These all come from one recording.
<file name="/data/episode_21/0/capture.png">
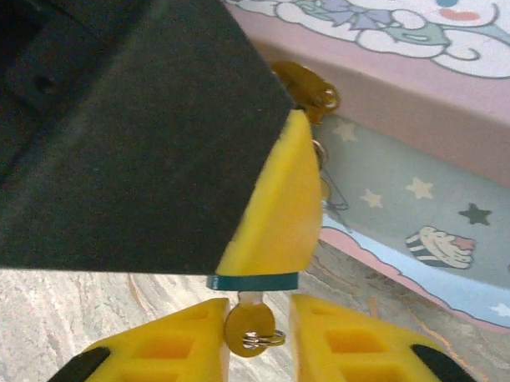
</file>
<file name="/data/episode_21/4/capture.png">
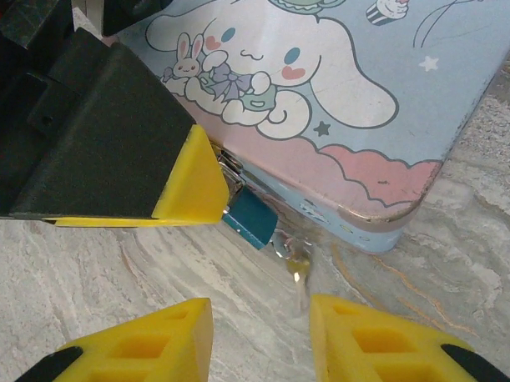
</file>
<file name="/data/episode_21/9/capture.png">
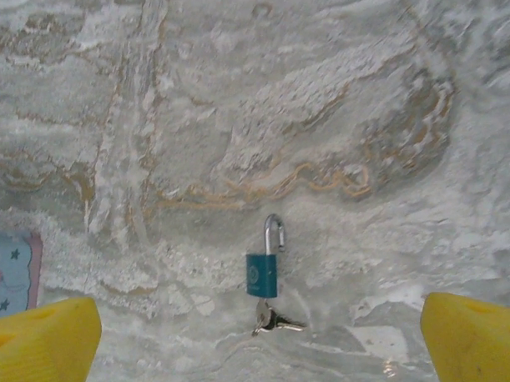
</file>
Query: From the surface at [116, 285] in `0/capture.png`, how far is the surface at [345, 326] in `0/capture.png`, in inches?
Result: Straight line: 6.2 inches.
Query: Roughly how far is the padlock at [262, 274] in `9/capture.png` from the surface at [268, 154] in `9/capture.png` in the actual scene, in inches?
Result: I get 3.0 inches.
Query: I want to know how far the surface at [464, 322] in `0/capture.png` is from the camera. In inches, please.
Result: 5.7 inches.
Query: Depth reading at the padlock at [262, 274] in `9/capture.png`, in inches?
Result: That's 7.6 inches.
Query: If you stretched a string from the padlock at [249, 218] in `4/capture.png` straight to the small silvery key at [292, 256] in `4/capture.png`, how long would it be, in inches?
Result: Just about 1.5 inches.
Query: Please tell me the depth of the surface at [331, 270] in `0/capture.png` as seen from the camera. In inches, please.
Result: Depth: 6.5 inches.
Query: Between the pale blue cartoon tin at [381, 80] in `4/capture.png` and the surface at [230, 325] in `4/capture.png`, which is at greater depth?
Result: It would be the surface at [230, 325] in `4/capture.png`.
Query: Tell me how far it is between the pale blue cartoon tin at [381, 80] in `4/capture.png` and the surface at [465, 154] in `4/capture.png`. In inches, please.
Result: Best guess: 3.5 inches.
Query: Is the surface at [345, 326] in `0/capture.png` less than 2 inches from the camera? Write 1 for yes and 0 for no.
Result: 0
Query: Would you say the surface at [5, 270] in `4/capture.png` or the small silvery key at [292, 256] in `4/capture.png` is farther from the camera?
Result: The surface at [5, 270] in `4/capture.png`, I'd say.
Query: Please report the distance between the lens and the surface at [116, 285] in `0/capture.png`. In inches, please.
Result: Estimated at 7.5 inches.
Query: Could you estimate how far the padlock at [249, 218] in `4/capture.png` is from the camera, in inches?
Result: 6.1 inches from the camera.
